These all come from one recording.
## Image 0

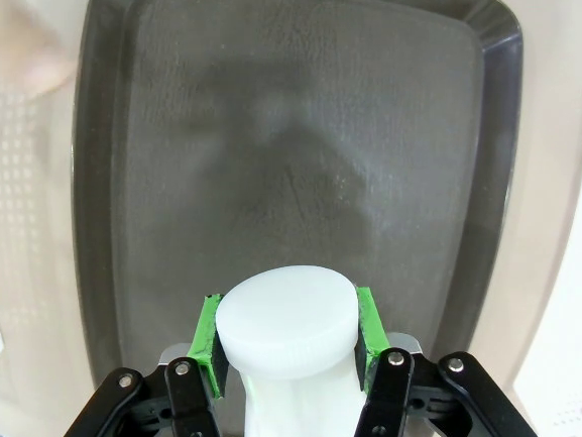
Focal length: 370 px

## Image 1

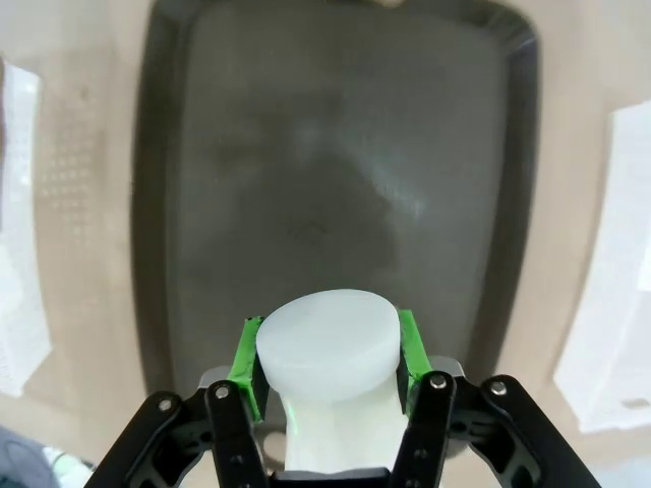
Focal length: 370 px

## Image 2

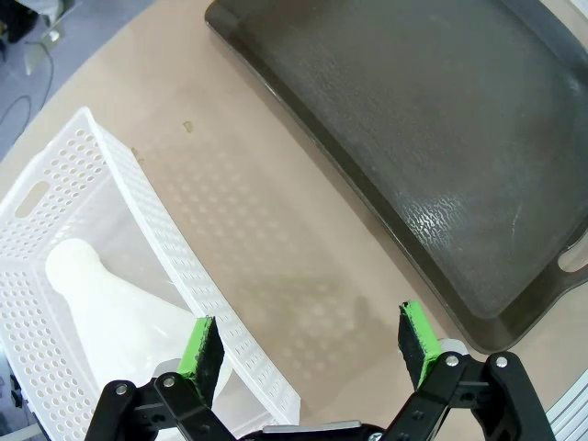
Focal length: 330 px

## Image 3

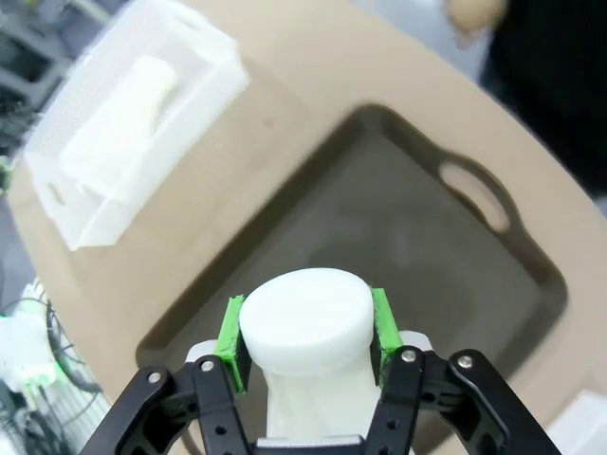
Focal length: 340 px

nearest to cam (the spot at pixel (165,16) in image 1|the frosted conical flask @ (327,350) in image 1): the frosted conical flask @ (327,350) in image 1
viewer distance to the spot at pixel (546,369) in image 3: 27.4 centimeters
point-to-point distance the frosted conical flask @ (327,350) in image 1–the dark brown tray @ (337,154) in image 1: 16.3 centimeters
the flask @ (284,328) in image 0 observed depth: 11.9 centimeters
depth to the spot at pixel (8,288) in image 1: 22.3 centimeters
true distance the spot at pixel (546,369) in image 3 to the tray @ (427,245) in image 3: 19.1 centimeters
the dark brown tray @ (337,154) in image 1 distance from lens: 25.0 centimeters
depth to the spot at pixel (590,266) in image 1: 27.9 centimeters
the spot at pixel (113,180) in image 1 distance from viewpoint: 25.3 centimeters
